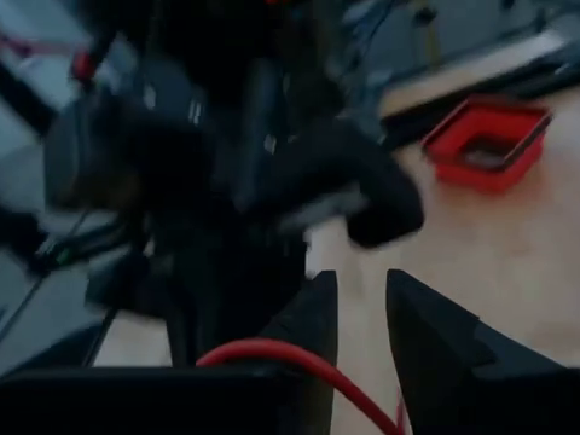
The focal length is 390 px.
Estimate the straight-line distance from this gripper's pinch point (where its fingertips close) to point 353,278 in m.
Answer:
0.336

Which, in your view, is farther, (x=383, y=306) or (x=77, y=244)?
(x=77, y=244)

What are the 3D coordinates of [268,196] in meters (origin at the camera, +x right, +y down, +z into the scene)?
(-0.008, -0.008, 0.159)

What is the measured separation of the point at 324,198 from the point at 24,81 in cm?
57.4

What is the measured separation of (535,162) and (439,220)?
0.438ft

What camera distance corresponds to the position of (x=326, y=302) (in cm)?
8.2

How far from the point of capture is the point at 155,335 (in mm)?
520

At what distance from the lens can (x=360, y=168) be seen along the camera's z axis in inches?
5.07

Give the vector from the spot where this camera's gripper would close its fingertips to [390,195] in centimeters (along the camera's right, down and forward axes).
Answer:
(1.6, -2.7, 3.2)

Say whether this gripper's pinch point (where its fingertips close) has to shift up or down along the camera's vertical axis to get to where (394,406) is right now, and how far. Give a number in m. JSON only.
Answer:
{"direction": "down", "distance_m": 0.137}

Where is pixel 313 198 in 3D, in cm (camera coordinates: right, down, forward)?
(0.9, -0.7, 15.1)

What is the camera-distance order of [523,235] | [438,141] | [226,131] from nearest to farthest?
1. [226,131]
2. [523,235]
3. [438,141]

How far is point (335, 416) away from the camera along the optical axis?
33.4 cm

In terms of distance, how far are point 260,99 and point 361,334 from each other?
0.257 metres

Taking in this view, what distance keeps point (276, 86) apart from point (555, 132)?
403 millimetres

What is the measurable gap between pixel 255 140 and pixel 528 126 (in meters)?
0.381

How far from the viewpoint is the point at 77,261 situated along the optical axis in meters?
0.776

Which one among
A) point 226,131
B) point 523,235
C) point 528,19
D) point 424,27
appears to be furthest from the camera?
point 528,19

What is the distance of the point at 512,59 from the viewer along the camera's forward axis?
590 mm

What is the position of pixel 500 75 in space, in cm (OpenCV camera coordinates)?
(31.8, -21.5, 56.5)

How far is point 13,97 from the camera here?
55.4 cm

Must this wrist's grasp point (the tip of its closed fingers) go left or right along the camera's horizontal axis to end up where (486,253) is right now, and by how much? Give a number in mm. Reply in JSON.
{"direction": "right", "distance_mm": 178}

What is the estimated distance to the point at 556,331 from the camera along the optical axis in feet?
0.973

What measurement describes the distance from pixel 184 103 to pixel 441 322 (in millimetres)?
137

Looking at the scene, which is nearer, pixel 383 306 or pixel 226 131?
pixel 226 131

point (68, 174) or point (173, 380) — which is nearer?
point (173, 380)

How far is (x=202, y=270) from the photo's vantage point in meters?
0.165
